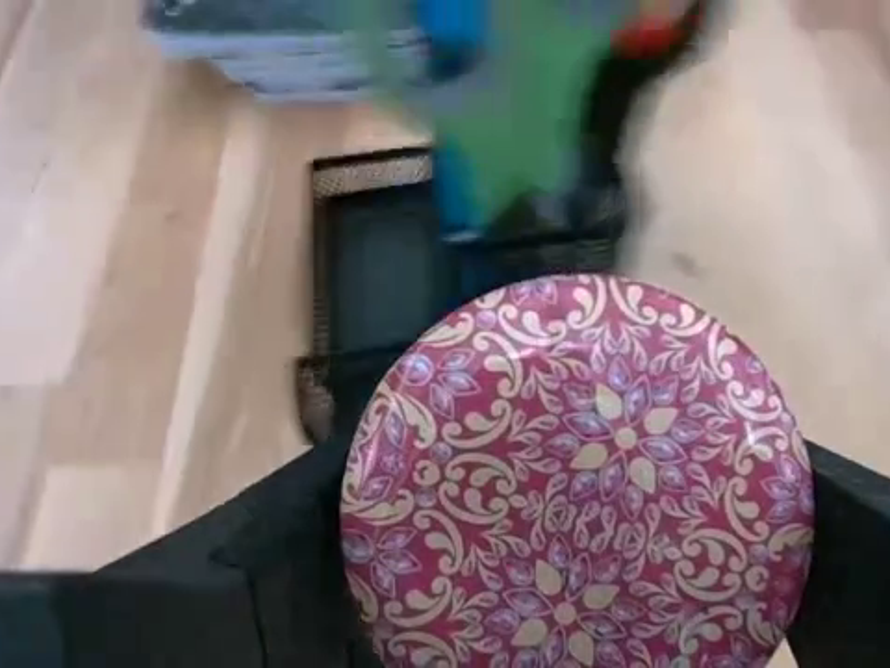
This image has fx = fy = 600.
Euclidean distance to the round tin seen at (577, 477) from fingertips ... 1.1 inches
